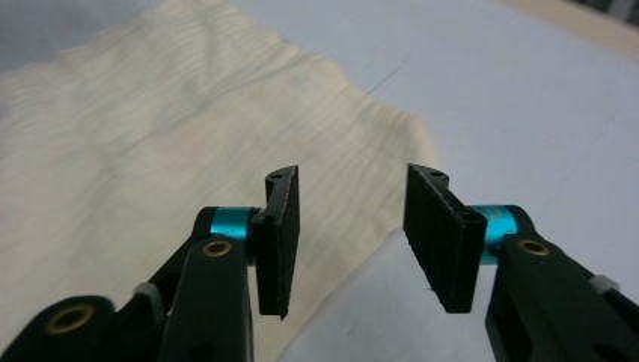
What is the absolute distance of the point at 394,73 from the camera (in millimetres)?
234

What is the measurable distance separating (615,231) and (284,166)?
18.2cm

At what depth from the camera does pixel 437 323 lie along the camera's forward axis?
15.2 cm

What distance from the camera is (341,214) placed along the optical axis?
0.182 metres

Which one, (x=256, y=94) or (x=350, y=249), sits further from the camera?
(x=256, y=94)

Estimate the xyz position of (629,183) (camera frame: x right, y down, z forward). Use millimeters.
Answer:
(175, 2, 184)

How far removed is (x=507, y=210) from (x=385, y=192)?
0.359ft

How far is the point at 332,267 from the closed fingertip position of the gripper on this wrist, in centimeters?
6.7

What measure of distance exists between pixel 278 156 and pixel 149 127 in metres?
0.092

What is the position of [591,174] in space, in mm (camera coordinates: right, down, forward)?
(157, -4, 187)

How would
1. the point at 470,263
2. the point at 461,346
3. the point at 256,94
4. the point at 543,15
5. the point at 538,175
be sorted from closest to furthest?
the point at 470,263 < the point at 461,346 < the point at 538,175 < the point at 256,94 < the point at 543,15

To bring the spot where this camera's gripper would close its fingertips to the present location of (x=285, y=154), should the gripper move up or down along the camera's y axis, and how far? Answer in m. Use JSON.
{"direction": "up", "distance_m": 0.023}

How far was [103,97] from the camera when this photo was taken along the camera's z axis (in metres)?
0.236

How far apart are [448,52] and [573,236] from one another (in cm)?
14.9

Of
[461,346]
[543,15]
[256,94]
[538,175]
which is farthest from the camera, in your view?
[543,15]

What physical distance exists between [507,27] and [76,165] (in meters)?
0.325

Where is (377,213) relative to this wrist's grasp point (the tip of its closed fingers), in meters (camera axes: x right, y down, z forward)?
(0.023, 0.012, 0.069)

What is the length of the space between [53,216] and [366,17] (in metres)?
0.260

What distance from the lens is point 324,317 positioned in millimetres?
156

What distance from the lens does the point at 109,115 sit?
0.743 feet

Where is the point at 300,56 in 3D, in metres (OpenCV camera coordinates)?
(-0.014, -0.094, 0.248)

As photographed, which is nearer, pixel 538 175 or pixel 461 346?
pixel 461 346

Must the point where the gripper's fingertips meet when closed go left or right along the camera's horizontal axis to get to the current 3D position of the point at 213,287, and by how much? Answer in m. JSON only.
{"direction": "left", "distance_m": 0.028}

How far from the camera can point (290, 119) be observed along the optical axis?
0.217 meters

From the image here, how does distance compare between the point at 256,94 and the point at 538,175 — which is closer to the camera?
the point at 538,175

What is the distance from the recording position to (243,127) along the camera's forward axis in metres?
0.215

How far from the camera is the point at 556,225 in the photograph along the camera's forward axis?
0.568 ft
